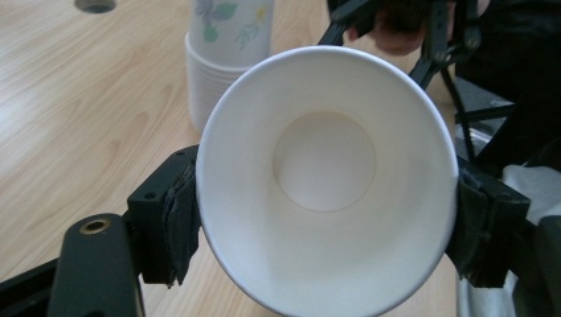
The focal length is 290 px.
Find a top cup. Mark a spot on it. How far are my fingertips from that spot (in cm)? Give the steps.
Where the fingertips would meet: pixel (304, 177), depth: about 11.4 cm
Top cup: pixel (230, 23), depth: about 19.8 cm
Forward = object depth - fingertip depth = 19.8 - 11.4 = 8.4 cm
Right of the fingertips: about -4.4 cm
Down from the fingertips: about -10.2 cm
Distance = sqrt(forward^2 + right^2 + down^2) = sqrt(8.4^2 + (-4.4)^2 + (-10.2)^2) = 13.9 cm
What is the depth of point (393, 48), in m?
0.258
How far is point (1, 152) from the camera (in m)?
0.249
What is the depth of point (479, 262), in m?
0.072
